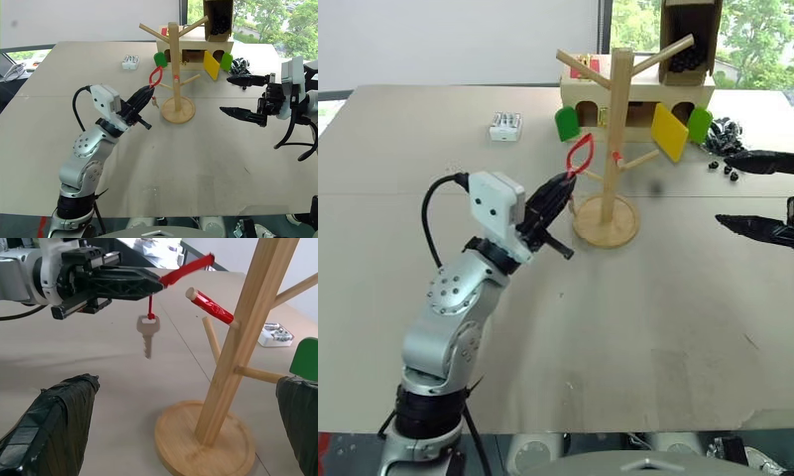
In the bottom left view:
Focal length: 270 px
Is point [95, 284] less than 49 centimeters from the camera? Yes
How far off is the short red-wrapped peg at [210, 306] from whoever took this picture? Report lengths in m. 0.210 meters
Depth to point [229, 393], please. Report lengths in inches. 10.7 inches
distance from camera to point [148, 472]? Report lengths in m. 0.293 meters
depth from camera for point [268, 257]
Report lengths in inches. 8.0 inches
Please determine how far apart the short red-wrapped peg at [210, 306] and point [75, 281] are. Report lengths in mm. 152 millimeters
